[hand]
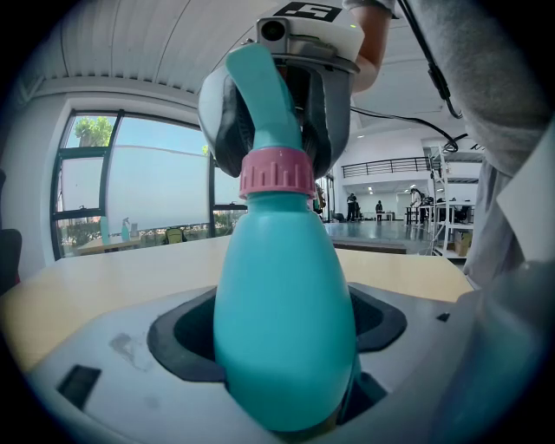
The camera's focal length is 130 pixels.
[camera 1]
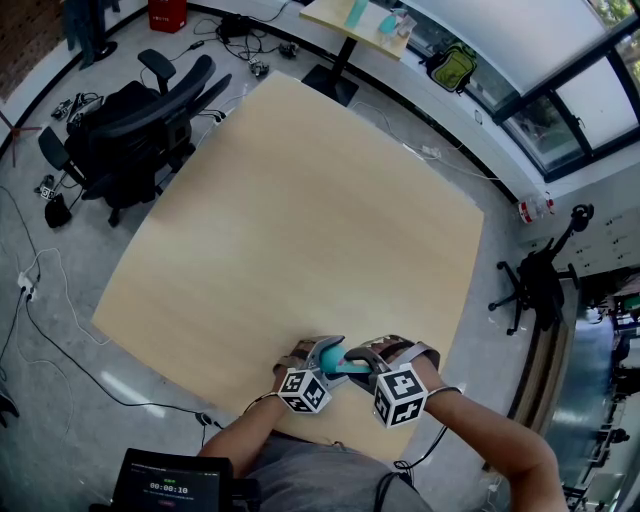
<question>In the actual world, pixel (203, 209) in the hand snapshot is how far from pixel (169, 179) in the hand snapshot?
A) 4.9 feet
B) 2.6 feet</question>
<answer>B)</answer>
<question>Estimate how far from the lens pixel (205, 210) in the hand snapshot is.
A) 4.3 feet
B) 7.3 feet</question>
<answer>B)</answer>
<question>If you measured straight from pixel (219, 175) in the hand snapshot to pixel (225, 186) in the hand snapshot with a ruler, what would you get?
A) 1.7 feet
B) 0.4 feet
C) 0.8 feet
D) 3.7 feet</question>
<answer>C)</answer>
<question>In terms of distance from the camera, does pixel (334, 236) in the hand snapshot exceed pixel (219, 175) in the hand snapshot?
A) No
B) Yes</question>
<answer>B)</answer>
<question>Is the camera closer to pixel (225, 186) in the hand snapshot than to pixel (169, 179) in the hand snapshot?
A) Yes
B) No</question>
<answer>B)</answer>
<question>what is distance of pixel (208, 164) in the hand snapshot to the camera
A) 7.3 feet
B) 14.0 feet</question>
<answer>A)</answer>
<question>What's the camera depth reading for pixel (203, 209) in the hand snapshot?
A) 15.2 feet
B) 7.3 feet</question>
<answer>B)</answer>
